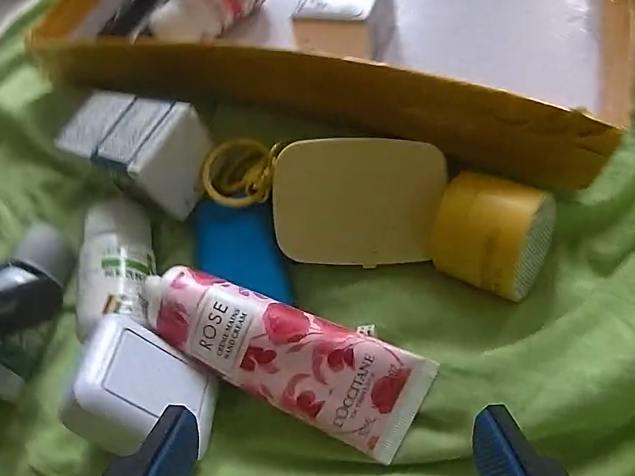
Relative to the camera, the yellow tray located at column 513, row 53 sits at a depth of 187 millimeters.
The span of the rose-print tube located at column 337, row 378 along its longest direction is 103 millimeters.
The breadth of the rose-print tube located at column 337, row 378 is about 32 millimeters.
